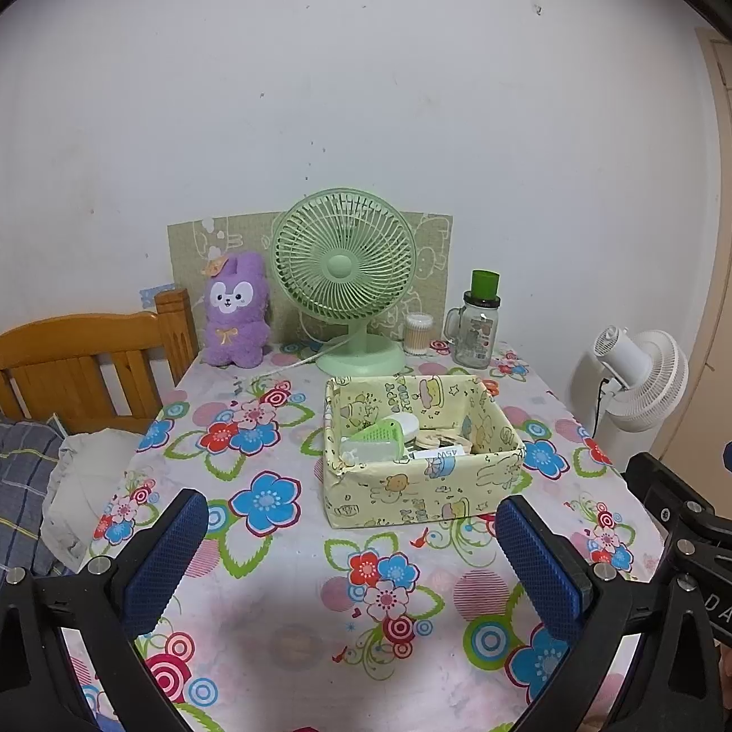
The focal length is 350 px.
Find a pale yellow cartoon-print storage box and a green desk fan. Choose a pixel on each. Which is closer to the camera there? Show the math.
Pale yellow cartoon-print storage box: pixel (425, 489), depth ≈ 31.5 cm
Green desk fan: pixel (344, 250), depth ≈ 45.6 cm
Compare the depths: 31.5 < 45.6
Closer: pale yellow cartoon-print storage box
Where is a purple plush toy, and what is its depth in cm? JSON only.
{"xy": [237, 331], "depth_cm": 62.7}
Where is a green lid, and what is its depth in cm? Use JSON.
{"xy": [485, 283], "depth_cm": 57.7}
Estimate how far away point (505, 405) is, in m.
0.548
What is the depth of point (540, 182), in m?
0.590
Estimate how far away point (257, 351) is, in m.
0.658
